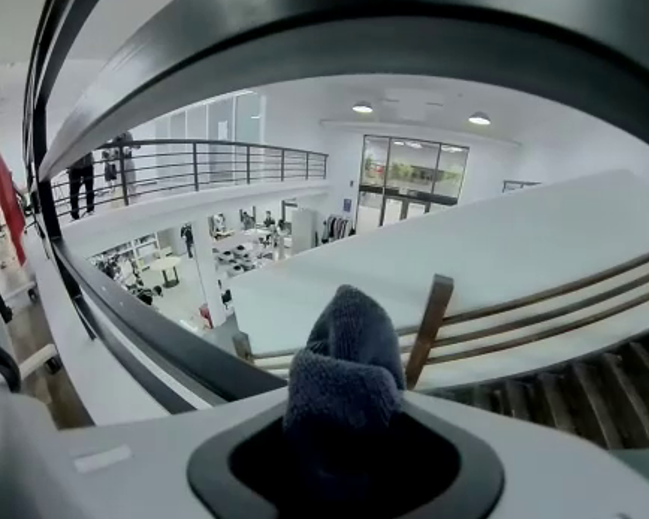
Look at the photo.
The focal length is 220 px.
Depth reading at the spot at (x=446, y=93)?
a) 10.6 m
b) 6.9 m
c) 4.5 m
d) 16.2 m
Answer: c
Does the spot at (x=150, y=219) or the spot at (x=533, y=338) sit farther from the camera?
a) the spot at (x=533, y=338)
b) the spot at (x=150, y=219)
Answer: b
Please report the distance between the lens and the spot at (x=554, y=337).
a) 0.8 m
b) 1.1 m
Answer: b
whats closer to the camera the spot at (x=343, y=252) or the spot at (x=225, y=305)
a) the spot at (x=343, y=252)
b) the spot at (x=225, y=305)
Answer: a
what is distance of the spot at (x=302, y=262) to the camera
a) 2.0 m
b) 1.3 m
Answer: a
Please give distance of the spot at (x=150, y=219) from the spot at (x=302, y=262).
a) 1.3 m
b) 2.5 m
c) 0.6 m
d) 5.0 m
Answer: b
